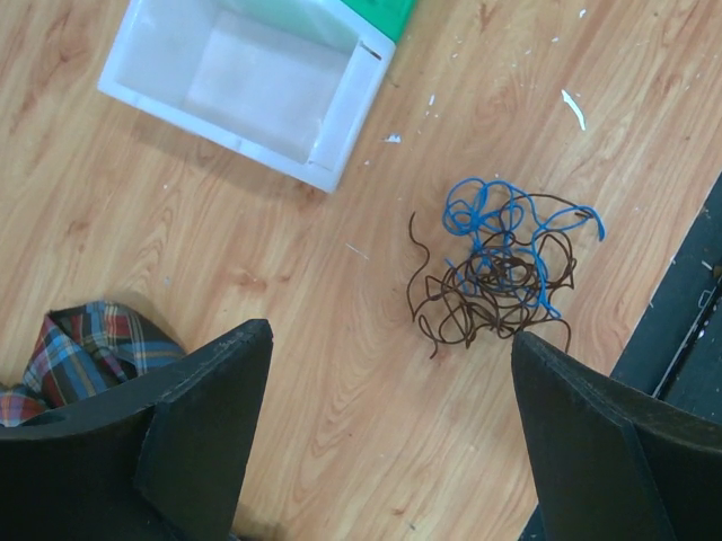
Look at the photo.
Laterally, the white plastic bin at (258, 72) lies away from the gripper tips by 117 mm left.
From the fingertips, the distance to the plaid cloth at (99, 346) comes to 357 mm.
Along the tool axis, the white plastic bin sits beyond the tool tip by 309 mm.
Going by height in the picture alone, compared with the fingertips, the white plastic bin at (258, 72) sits higher.
